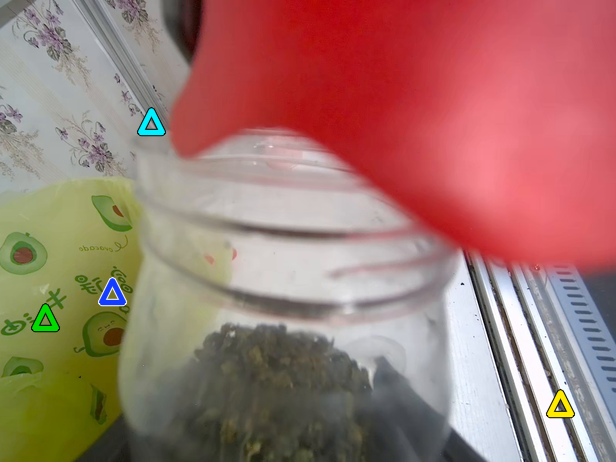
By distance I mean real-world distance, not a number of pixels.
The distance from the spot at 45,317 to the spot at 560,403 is 61.1 cm.
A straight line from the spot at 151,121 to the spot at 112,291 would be 61.7 cm long.
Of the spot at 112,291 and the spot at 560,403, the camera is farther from the spot at 560,403.
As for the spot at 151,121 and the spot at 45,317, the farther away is the spot at 151,121.
